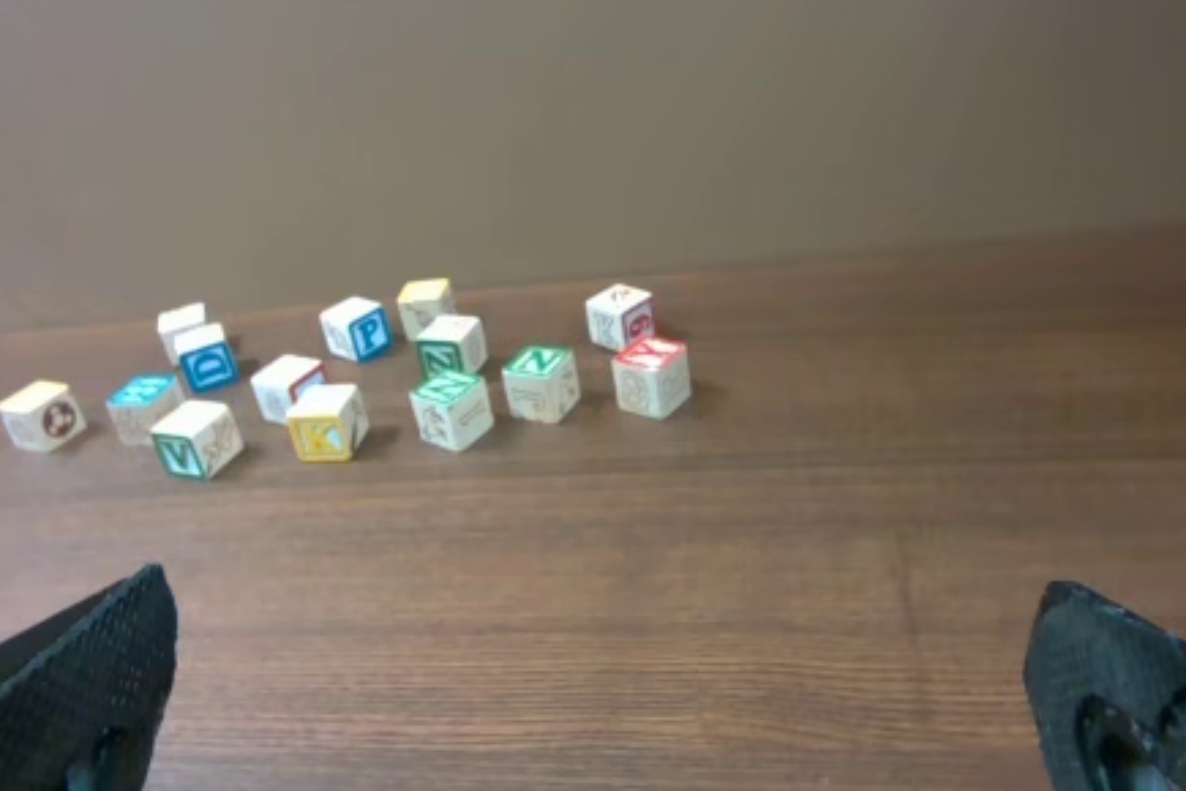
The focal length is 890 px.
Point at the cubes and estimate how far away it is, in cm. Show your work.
Position in the image: (328, 421)
Opposite edges: (287, 424), (366, 424)
Size in the image = 366 - 287 = 79 px
Real size ~ 4.1 cm
Distance = focal length * real size / size in the image = 890 * 4.1 / 79 = 46.2 cm
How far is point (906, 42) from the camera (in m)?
0.560
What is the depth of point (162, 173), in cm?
64.6
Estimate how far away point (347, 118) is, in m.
0.616
